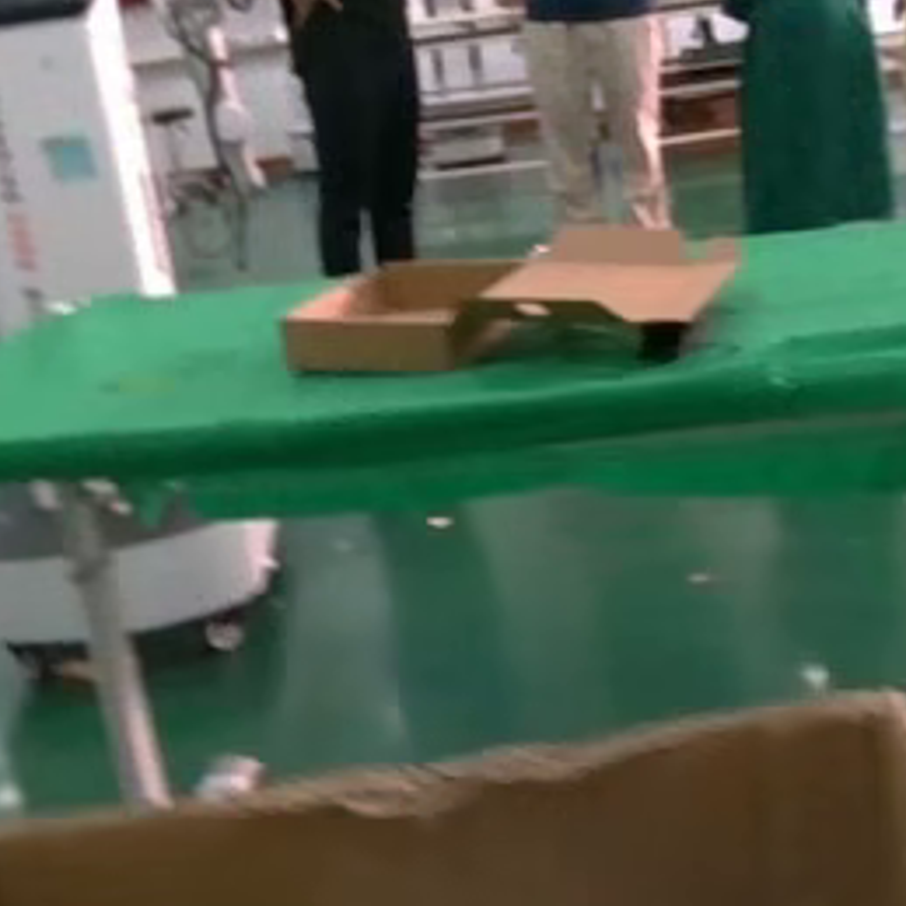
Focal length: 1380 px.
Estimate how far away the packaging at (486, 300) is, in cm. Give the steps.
Real span: about 40.3 cm
Edge pixels: (289, 315), (725, 284)
Span in pixels = sqrt((725 - 289)^2 + (315 - 284)^2) = 437 px
Distance from the camera = focal length * real span / span in pixels = 1380 * 40.3 / 437 = 127.3 cm
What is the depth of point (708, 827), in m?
0.342
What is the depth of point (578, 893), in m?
0.345
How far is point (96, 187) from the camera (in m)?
2.202
